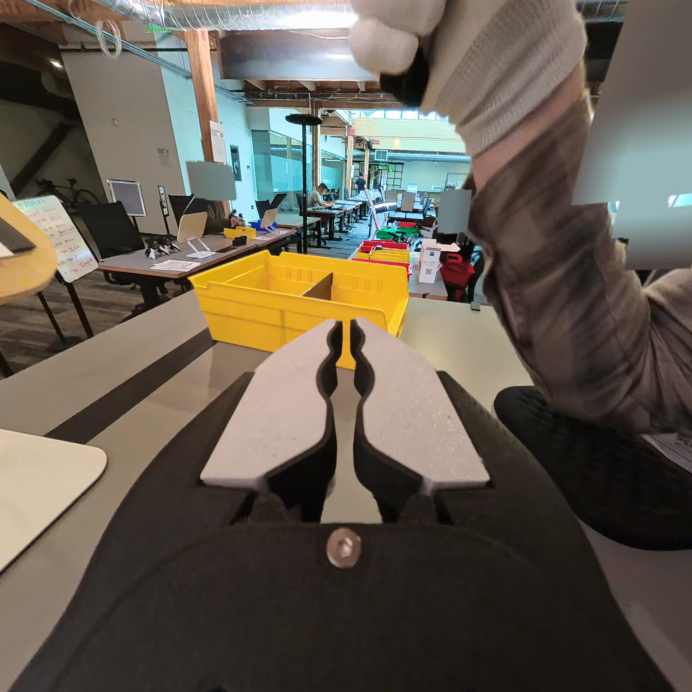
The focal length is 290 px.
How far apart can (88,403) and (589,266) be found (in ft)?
1.631

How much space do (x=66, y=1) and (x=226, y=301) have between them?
5.790m

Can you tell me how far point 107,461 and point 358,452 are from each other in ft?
0.983

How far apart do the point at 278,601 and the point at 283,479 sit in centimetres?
2.3

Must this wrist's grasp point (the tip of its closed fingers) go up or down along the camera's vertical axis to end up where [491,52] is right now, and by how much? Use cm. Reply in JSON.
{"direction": "up", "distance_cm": 14.9}

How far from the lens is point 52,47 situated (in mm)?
4998

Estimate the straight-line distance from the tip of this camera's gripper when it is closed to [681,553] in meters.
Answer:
0.313

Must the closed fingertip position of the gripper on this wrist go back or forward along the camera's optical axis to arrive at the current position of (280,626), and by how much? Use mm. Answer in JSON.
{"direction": "back", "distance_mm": 102}

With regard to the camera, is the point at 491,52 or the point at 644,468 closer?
the point at 491,52

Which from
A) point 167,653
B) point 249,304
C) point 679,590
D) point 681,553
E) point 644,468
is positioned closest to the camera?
point 167,653

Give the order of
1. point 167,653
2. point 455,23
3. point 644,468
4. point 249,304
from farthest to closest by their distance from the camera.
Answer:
point 249,304
point 644,468
point 455,23
point 167,653

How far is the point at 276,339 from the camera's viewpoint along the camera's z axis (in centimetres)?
41.8

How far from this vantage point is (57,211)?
1.242 metres

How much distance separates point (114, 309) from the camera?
317.2 cm

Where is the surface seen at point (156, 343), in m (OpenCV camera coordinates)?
(-0.293, -0.004, 0.448)

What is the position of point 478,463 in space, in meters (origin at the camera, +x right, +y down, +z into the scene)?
(0.030, 0.027, 0.067)

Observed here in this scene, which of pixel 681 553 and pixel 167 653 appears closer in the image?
pixel 167 653

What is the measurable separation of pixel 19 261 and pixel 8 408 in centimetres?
20.9

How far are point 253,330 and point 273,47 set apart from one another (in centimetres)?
462.6

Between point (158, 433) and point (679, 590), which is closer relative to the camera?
point (679, 590)

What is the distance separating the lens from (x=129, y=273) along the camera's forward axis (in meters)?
2.245

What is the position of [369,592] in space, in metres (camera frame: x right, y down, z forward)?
(0.004, 0.037, 0.044)

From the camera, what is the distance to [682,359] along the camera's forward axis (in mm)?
238

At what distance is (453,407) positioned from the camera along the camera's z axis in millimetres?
81

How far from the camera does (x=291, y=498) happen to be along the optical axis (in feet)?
0.229

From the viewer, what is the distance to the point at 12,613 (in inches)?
6.76

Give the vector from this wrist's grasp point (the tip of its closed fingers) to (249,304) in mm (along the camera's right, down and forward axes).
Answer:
(-131, -46, 251)
